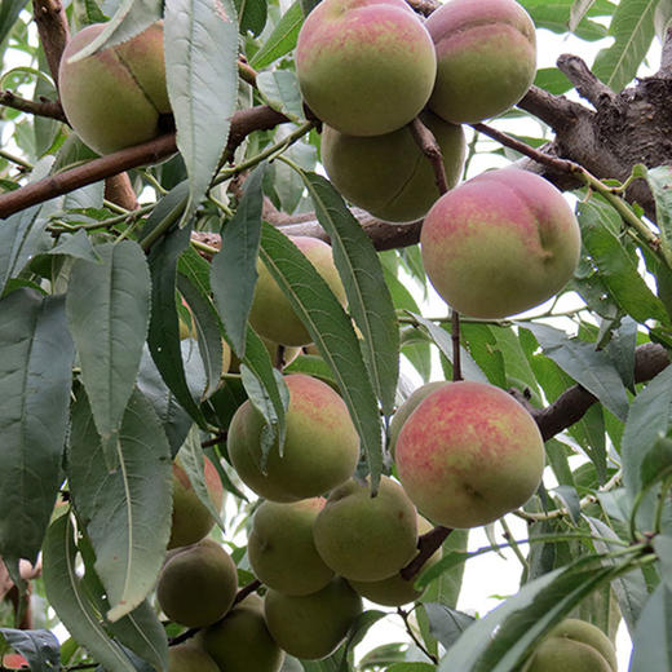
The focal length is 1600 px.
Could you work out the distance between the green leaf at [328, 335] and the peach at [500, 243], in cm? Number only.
9.8
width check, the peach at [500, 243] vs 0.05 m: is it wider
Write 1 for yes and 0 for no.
1
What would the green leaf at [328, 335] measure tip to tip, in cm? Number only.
13.3
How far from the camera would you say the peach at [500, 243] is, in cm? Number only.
71.5
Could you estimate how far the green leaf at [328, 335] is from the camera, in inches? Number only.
29.9
